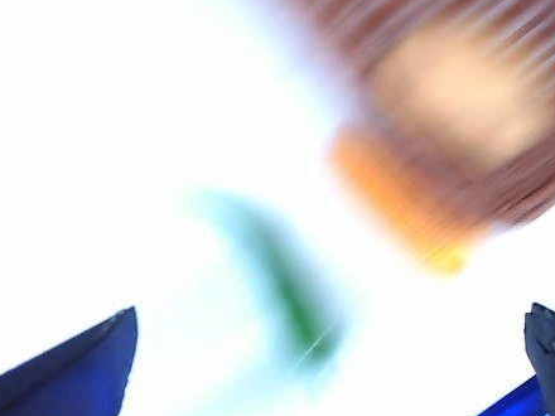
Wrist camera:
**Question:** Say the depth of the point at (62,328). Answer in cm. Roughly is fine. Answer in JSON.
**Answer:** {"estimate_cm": 40}

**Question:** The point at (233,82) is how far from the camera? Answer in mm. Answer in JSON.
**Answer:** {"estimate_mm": 448}

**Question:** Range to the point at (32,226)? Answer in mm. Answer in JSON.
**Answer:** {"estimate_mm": 420}

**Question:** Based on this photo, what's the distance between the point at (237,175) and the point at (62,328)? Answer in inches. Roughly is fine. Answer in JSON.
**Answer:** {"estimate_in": 6}

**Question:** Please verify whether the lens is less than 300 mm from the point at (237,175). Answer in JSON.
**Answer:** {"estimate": false}

